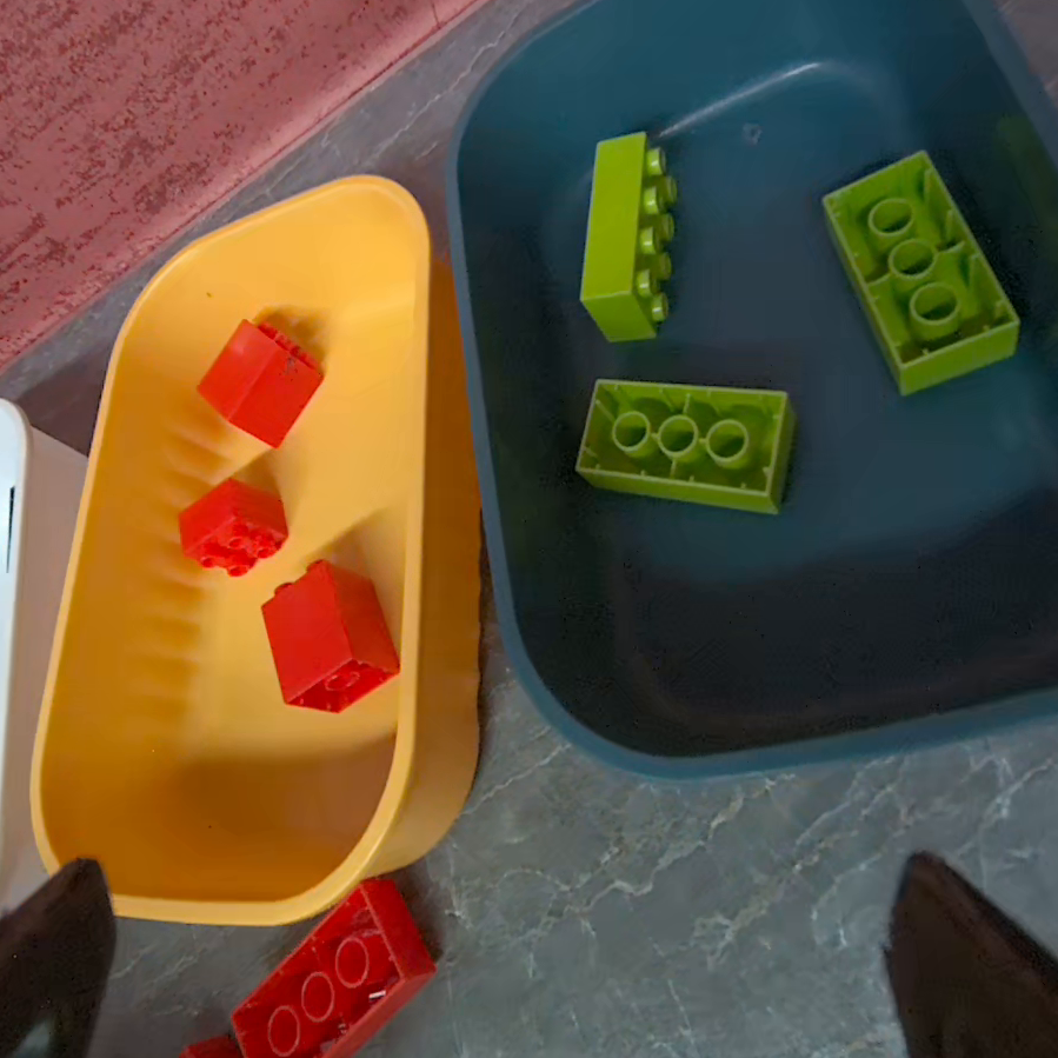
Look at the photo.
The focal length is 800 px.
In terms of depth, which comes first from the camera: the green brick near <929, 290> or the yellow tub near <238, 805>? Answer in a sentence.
Between the green brick near <929, 290> and the yellow tub near <238, 805>, the one that comes first in depth is the green brick.
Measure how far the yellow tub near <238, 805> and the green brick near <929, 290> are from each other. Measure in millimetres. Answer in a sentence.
A straight line from the yellow tub near <238, 805> to the green brick near <929, 290> would be 299 mm long.
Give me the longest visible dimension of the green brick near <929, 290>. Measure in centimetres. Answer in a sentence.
Along its longest axis, the green brick near <929, 290> measures 6.8 cm.
